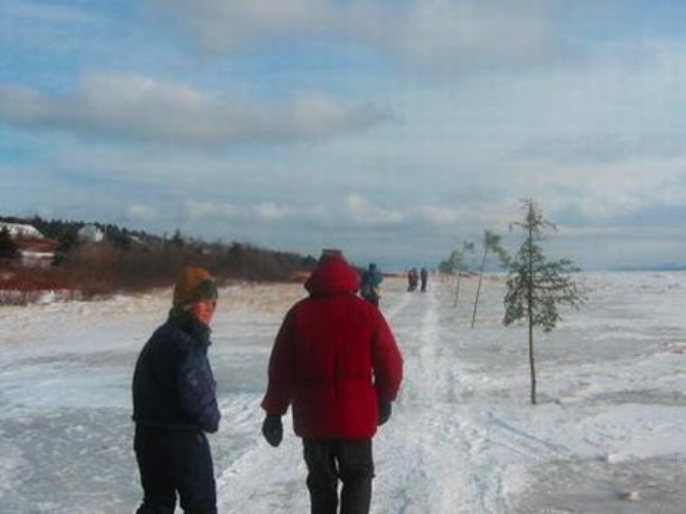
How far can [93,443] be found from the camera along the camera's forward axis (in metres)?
11.0

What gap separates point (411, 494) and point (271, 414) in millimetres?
2779

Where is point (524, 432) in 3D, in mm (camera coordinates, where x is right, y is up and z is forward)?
(2203, -2132, 11496)

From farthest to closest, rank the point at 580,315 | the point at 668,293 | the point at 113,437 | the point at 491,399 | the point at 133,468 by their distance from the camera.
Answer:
1. the point at 668,293
2. the point at 580,315
3. the point at 491,399
4. the point at 113,437
5. the point at 133,468

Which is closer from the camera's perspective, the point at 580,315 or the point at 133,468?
the point at 133,468

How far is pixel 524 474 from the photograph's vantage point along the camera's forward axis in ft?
29.8

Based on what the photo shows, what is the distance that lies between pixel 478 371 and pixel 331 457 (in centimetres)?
1253

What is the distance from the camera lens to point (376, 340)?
560 cm

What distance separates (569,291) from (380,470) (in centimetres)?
695

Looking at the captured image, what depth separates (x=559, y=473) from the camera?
30.1 feet

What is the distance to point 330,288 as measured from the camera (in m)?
5.70

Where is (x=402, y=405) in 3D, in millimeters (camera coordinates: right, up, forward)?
(845, -2098, 13406)

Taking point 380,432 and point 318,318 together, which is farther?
point 380,432

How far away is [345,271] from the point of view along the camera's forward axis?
5770mm

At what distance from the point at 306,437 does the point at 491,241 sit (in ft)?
89.4

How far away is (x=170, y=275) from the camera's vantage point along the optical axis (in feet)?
220

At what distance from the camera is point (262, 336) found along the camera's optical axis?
91.5 ft

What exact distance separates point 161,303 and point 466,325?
2204 centimetres

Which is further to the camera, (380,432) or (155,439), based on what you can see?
(380,432)

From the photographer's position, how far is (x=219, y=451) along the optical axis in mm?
10283

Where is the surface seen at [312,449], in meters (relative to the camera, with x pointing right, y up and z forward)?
(-0.18, -1.16, 5.74)

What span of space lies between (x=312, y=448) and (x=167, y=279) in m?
61.6

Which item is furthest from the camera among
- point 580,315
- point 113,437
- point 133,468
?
point 580,315
